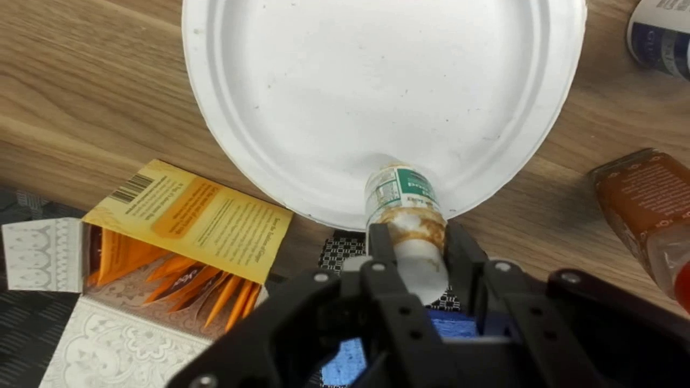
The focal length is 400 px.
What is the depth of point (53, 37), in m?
0.26
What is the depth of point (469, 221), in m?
0.29
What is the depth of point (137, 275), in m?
0.29
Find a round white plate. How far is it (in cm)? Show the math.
Pixel: (346, 85)
Opposite edges: (203, 115), (557, 115)
Size in pixels = 557 - 203 = 354 px
Physical size: about 21.0 cm
Distance from the camera = focal length * physical size / size in pixels = 400 * 21.0 / 354 = 23.7 cm
